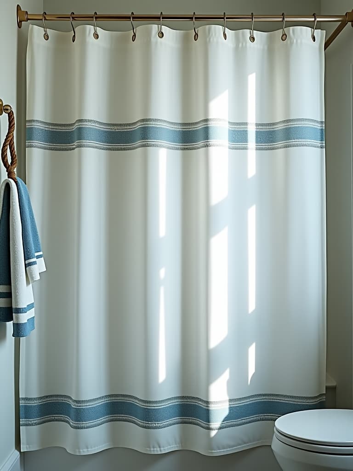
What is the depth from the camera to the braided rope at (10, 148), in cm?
172.7
